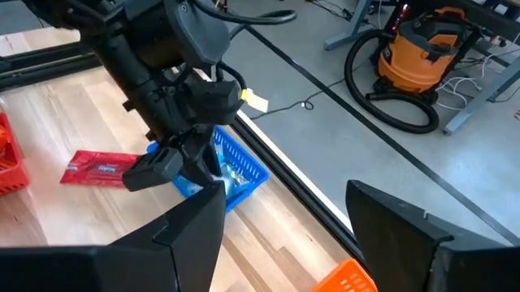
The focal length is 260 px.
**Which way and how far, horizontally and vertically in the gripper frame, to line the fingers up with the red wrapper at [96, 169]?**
Shift 278 millimetres left and 123 millimetres down.

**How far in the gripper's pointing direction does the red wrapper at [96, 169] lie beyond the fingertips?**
Roughly 276 millimetres.

